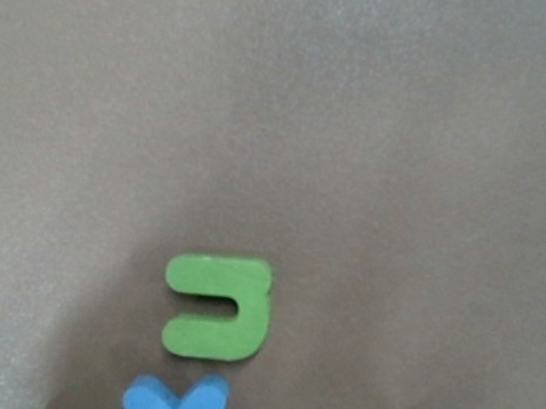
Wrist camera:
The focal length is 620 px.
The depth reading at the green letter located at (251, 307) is fourteen centimetres.
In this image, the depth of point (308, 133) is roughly fourteen centimetres.
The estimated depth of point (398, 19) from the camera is fourteen centimetres.
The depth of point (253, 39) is fourteen centimetres.
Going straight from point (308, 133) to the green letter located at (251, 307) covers four centimetres.
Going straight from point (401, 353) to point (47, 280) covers nine centimetres.
